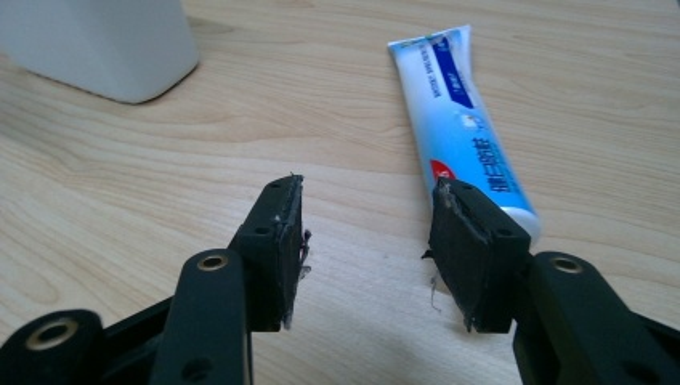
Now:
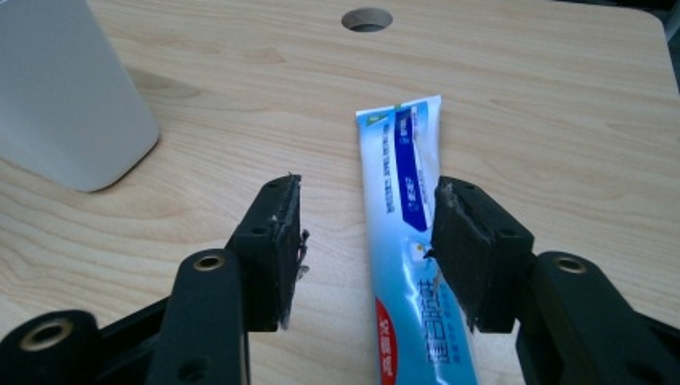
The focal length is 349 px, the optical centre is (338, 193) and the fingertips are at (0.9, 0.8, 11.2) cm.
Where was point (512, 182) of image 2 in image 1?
[540, 96]
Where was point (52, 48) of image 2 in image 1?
out of view
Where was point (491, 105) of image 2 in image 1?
[514, 40]
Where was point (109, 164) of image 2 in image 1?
[156, 75]
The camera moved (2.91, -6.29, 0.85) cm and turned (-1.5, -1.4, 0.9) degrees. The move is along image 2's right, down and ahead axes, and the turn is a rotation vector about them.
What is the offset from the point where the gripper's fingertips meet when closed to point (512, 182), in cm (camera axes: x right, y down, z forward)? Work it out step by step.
Same point in image 1: (540, 96)
Lens distortion: small
Corrected for the turn = (540, 96) rotated by (1.5, 1.4, -0.9) degrees = (552, 81)
Parallax in y = 81 - 182 = -101 px
Pixels from centre = 81 - 193 = -112 px
Depth = (focal length * move down - pixels from centre * move ahead) / parallax = (349 * (-6.29) - (-112) * 0.85) / (-101) = (-2195.21 - (-95.2)) / (-101) = -2100.01 / (-101) = 20.8 cm
Right of the camera = (x - centre x) * depth / focal length = (512 - 338) * 20.8 / 349 = 10.4 cm
Down from the camera = (y - centre y) * depth / focal length = (182 - 193) * 20.8 / 349 = -0.7 cm
From the fingertips = (right, down, depth) - fingertips = (10.4, -0.7, 20.8) - (0.9, 0.8, 11.2) = (9.5, -1.5, 9.6) cm
Between the fingers? no
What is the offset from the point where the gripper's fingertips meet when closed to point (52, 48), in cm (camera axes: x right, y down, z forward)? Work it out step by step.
Same point in image 1: out of view, so can't triangulate
Depth ~ 16.9 cm
Right of the camera ~ -14.0 cm
Down from the camera ~ -7.1 cm
From the fingertips = (right, down, depth) - fingertips = (-14.0, -7.1, 16.9) - (0.9, 0.8, 11.2) = (-14.9, -7.9, 5.7) cm
Between the fingers? no
